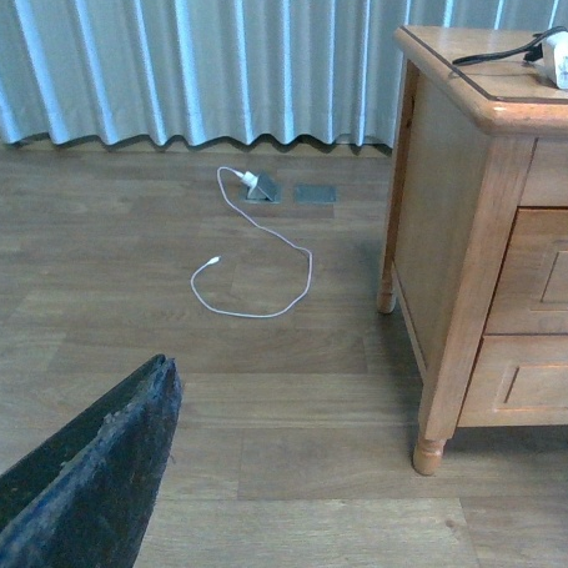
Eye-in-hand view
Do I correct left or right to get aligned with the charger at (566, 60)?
right
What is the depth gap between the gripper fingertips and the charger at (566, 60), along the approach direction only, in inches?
14.0
